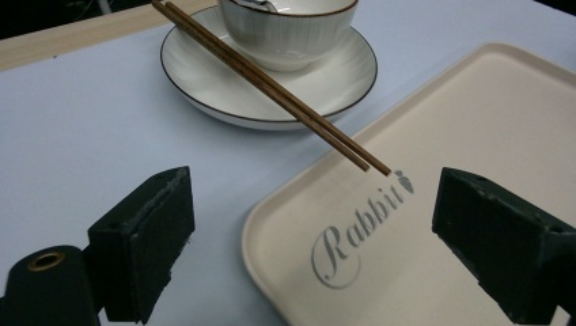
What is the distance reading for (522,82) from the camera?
311 mm

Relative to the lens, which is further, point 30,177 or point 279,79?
point 279,79

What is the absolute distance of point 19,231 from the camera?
0.551 ft

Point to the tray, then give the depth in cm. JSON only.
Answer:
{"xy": [516, 114], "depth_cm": 27.4}

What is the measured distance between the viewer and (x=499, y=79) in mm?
309

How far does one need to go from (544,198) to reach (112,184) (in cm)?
30.5

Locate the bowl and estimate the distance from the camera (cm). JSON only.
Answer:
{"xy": [290, 30], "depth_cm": 20.9}

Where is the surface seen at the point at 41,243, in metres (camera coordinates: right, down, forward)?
(-0.139, 0.046, 0.165)

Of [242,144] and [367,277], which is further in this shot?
[242,144]

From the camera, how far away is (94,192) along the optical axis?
188 mm

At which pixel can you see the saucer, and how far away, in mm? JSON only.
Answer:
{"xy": [205, 75], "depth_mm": 261}

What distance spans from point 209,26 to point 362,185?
0.690ft

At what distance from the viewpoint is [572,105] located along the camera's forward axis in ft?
0.958

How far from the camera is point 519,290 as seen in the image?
0.217 feet

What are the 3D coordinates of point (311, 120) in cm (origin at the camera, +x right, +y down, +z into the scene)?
(1.7, -2.8, 19.6)

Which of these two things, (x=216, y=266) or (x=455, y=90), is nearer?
(x=216, y=266)

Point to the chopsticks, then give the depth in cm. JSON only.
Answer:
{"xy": [272, 84], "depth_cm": 20.8}

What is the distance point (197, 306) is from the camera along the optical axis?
0.499 feet

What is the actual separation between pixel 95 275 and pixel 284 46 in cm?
19.8

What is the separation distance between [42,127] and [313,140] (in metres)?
0.203

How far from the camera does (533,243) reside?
0.206ft
